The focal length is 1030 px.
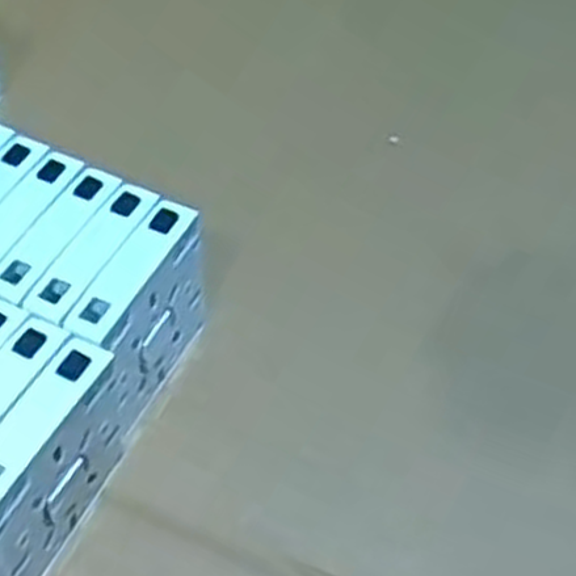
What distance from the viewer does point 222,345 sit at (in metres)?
0.528

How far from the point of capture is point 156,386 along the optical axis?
502 millimetres

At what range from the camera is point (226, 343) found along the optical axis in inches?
20.80

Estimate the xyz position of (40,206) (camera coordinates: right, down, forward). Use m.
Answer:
(-0.115, -0.038, 0.470)

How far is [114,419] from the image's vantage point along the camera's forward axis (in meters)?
0.451

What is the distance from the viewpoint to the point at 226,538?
46.4 centimetres

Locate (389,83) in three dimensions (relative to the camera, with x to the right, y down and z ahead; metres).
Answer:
(0.078, -0.160, 0.818)

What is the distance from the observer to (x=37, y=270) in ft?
1.462

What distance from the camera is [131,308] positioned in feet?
1.459

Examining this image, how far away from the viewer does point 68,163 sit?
1.587ft

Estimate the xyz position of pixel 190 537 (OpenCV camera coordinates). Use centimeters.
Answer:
(-4.4, 11.2, 45.6)

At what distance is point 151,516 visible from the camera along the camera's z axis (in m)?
0.463
